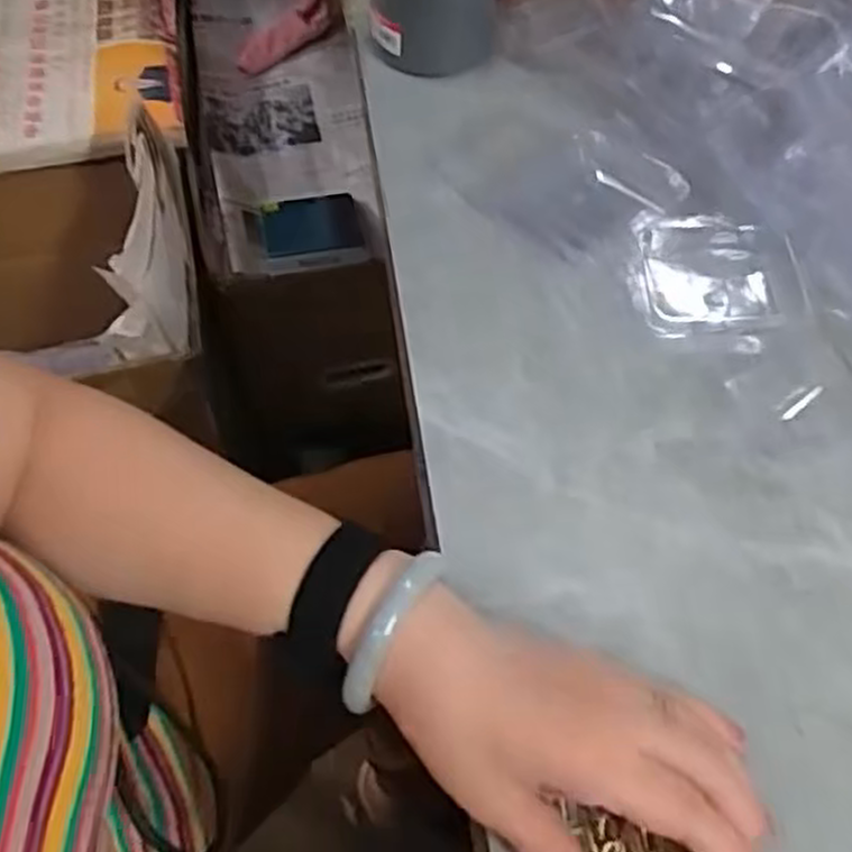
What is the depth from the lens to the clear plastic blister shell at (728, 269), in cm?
49.1
